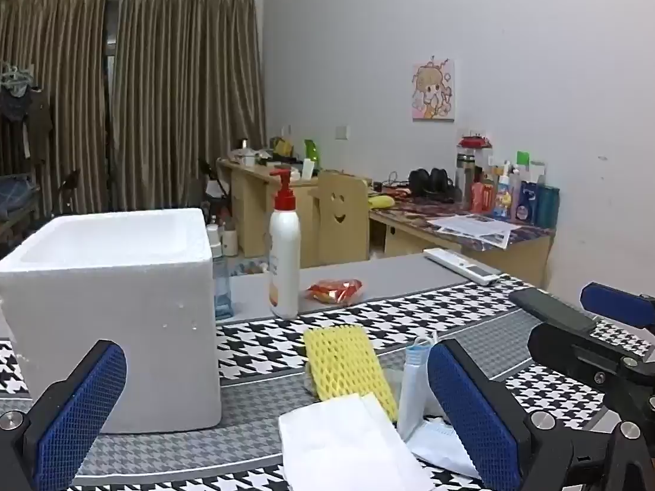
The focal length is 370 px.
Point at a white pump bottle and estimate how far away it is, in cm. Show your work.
Location: (285, 250)
Endpoints: (283, 318), (286, 168)
Size in pixels = sqrt((286 - 283)**2 + (318 - 168)**2) = 150 px
Actual size ~ 20.1 cm
Depth = focal length * actual size / size in pixels = 370 * 20.1 / 150 = 49.6 cm
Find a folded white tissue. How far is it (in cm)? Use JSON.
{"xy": [345, 464], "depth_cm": 22.8}
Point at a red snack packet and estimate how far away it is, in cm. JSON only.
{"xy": [336, 292], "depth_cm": 53.6}
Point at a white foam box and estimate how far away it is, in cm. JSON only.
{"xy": [113, 315], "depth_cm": 23.9}
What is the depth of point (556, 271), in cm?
105.8
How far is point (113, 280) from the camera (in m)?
0.232
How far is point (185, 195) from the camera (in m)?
3.719
